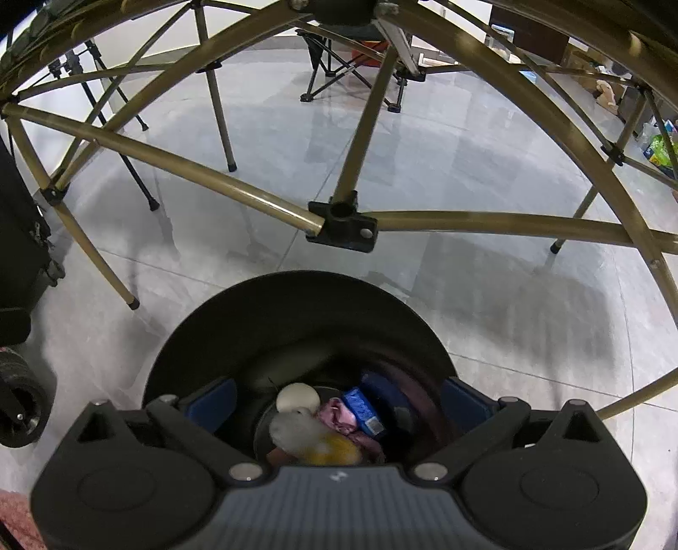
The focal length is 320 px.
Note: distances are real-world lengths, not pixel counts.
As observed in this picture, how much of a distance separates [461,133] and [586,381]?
2.697 ft

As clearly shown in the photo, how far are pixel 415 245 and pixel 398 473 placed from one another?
588 millimetres

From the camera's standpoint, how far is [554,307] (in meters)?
0.543

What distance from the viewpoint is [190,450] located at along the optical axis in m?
0.061

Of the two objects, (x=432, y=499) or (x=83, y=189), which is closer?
(x=432, y=499)

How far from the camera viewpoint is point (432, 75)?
1164 millimetres

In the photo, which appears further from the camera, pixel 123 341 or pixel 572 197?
pixel 572 197

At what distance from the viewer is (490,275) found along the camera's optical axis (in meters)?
0.576

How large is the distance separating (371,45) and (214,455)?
4.674 ft

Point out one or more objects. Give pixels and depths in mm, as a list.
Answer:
- blue packet [360, 408]: 397 mm
- black round trash bin [296, 330]: 302 mm

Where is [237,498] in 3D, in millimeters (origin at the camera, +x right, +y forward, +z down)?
(-18, 47, 35)

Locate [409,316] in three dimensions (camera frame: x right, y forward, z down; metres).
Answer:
(0.050, 0.222, 0.007)

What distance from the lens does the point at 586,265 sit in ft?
1.985

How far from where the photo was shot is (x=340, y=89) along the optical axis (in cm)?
100.0

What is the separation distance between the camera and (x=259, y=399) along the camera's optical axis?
39.1 centimetres

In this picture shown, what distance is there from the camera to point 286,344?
1.060 ft

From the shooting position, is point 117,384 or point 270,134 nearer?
point 117,384

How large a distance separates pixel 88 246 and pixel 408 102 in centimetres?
108.6
